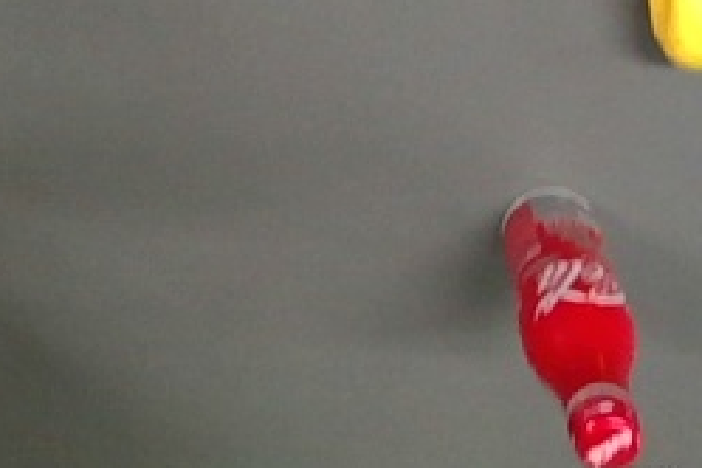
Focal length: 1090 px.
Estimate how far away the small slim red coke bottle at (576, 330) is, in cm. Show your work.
True size ≈ 4.8 cm
Endpoints: (526, 343), (630, 317)
Apparent size = √((630 − 526)² + (343 − 317)²) = 107 px
Depth = focal length × true size ÷ apparent size = 1090 × 4.8 ÷ 107 = 48.9 cm
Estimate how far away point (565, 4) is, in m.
0.555
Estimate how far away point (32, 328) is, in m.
0.626
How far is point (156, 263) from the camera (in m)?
0.610
